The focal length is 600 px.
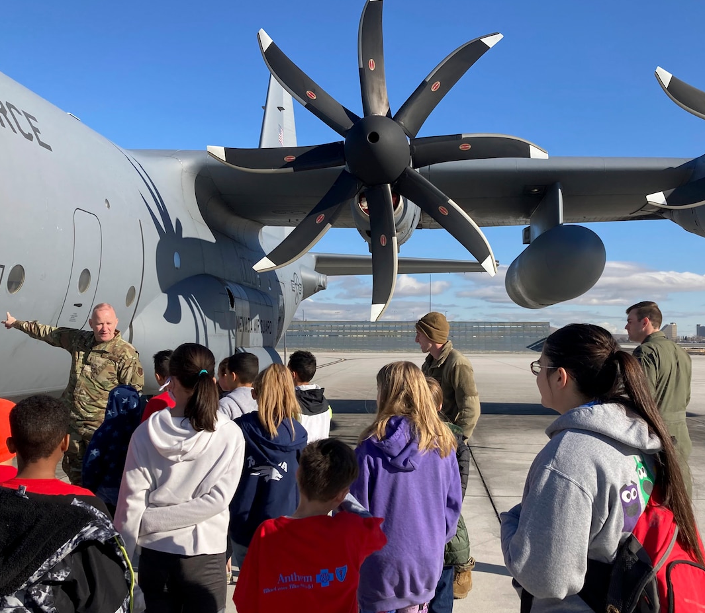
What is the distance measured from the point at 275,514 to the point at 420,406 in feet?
3.36

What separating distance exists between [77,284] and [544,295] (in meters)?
6.58

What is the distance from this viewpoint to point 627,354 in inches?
69.9

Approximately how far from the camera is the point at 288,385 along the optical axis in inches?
122

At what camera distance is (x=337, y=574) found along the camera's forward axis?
6.43ft

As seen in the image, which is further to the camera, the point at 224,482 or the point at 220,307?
the point at 220,307

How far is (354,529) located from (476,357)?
50980 millimetres

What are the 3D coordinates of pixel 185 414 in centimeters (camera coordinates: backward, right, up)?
(-262, -74, -48)

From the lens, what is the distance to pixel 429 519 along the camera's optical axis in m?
2.49

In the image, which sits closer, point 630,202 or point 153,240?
point 153,240

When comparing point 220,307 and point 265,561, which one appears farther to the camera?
point 220,307

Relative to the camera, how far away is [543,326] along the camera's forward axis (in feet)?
220

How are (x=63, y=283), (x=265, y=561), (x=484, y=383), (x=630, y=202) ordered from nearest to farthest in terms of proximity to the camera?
(x=265, y=561), (x=63, y=283), (x=630, y=202), (x=484, y=383)

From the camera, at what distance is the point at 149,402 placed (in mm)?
3417

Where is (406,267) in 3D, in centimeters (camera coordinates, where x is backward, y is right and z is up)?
(-1471, 131, 95)

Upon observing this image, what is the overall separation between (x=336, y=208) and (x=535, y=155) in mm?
2581

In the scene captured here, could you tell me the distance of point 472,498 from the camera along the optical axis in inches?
233

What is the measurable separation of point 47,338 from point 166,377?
1007 mm

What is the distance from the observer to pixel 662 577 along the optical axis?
1.47 m

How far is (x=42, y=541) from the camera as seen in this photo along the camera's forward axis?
1609 millimetres

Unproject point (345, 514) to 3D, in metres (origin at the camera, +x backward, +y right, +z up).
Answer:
(-2.08, -0.03, -0.73)

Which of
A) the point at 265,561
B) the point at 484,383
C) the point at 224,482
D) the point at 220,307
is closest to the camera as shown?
the point at 265,561

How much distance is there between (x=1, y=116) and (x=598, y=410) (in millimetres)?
5636
